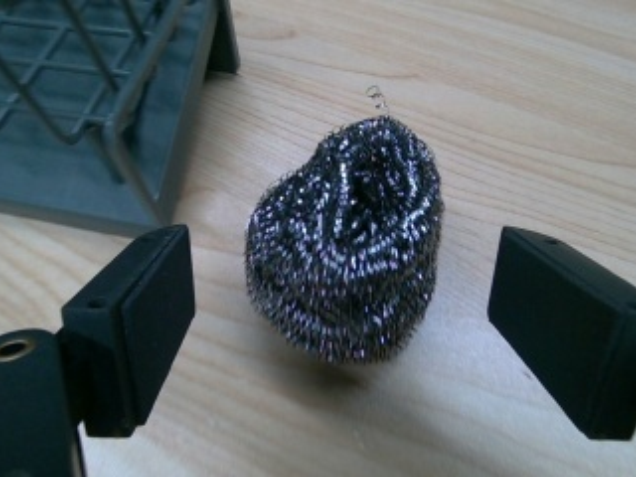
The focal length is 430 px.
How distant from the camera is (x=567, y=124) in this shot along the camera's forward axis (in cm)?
18.4

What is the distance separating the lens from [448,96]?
7.57 inches

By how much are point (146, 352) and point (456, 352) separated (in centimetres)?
10.4

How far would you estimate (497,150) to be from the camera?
0.18 m

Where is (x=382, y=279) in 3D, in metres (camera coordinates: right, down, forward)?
(0.016, 0.010, 0.106)

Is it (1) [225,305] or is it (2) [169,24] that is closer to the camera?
(2) [169,24]

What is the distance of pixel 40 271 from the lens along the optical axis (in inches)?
6.18

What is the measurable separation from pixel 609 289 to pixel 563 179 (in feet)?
0.38

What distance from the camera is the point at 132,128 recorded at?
0.15 meters

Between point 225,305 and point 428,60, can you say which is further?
point 428,60

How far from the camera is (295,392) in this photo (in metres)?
0.14

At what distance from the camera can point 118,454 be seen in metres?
0.13

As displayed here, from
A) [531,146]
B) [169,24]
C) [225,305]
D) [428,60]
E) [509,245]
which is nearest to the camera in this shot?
[509,245]

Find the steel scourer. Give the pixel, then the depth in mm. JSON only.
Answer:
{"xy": [344, 243], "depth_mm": 107}

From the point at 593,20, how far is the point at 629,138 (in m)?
0.07

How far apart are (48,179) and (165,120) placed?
4.9 cm

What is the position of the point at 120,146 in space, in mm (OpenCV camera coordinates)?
(-53, -25, 115)

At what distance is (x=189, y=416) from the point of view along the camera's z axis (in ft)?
0.44
